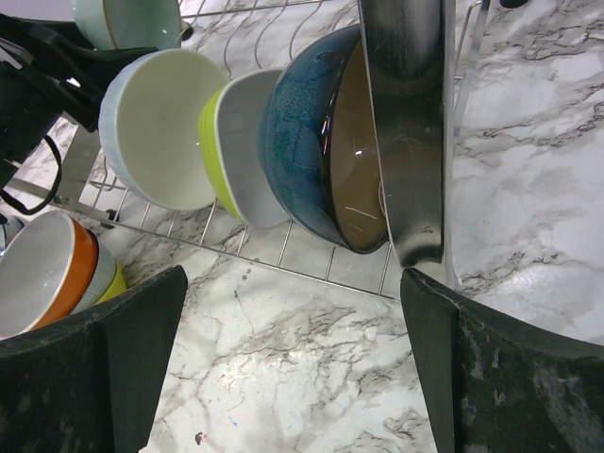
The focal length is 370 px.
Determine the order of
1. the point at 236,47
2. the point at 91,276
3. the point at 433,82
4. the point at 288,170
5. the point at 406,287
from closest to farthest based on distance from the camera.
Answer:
1. the point at 433,82
2. the point at 406,287
3. the point at 288,170
4. the point at 91,276
5. the point at 236,47

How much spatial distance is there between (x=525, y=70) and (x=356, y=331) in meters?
0.24

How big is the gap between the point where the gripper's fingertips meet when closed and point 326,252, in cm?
16.0

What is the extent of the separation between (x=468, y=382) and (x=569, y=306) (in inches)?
7.42

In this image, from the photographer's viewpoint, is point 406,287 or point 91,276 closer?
point 406,287

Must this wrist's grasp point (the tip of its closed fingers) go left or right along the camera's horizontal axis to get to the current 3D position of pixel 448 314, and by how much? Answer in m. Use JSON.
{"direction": "right", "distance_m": 0.044}

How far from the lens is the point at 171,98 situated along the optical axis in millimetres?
272

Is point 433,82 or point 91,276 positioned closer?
point 433,82

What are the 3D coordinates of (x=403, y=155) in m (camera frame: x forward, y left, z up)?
(0.104, -0.028, 0.021)

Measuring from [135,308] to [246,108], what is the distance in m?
0.15

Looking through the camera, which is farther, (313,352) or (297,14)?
(297,14)

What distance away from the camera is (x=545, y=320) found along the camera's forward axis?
230mm

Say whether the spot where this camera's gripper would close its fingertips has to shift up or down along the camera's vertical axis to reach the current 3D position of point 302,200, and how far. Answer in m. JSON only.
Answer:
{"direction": "up", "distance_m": 0.033}

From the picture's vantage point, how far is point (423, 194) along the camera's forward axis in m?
0.11

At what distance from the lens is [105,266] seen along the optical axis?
33.2 centimetres

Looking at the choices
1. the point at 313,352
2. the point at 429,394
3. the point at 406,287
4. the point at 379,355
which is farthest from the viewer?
the point at 313,352

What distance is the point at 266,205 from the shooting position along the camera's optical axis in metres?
0.24

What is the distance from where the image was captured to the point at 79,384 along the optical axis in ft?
0.27

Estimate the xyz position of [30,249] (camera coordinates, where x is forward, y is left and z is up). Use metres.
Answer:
(0.355, 0.266, -0.020)

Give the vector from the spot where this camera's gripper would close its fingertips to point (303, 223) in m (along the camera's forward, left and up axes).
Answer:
(0.047, -0.005, 0.023)

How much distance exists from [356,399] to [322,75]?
0.713ft

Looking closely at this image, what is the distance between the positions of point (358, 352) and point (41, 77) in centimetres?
30.9

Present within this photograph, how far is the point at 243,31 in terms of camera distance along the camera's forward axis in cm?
43.6

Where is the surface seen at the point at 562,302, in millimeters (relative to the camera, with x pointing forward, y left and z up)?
(229, -161, -46)

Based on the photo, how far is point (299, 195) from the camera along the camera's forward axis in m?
0.18

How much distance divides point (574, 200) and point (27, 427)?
0.29 meters

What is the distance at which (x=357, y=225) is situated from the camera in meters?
0.19
